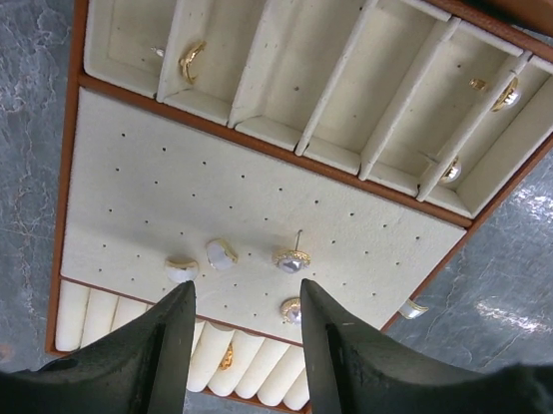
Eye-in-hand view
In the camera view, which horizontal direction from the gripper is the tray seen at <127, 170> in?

left

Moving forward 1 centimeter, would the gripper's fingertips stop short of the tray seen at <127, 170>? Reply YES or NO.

YES

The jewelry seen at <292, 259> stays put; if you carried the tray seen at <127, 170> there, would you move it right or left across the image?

right

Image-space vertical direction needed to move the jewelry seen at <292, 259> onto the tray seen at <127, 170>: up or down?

up

